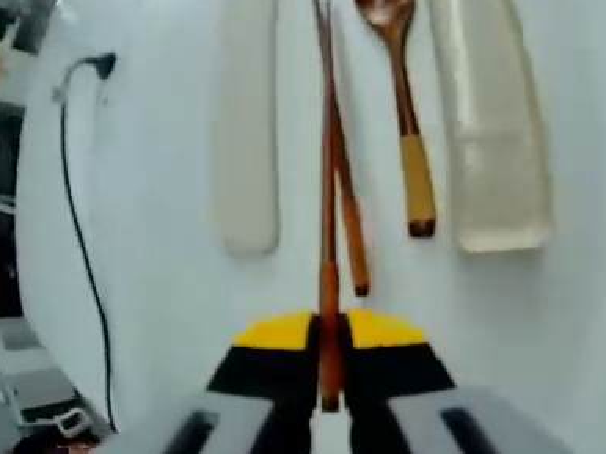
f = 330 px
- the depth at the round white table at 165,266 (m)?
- Depth: 0.279 m.
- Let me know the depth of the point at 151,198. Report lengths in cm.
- Around 28.6 cm.
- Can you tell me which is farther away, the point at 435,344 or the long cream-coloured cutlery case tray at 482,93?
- the point at 435,344
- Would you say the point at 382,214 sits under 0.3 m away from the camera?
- yep
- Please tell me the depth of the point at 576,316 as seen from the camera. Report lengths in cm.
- 13.0 cm from the camera.
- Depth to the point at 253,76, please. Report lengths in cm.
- Close to 22.2 cm.
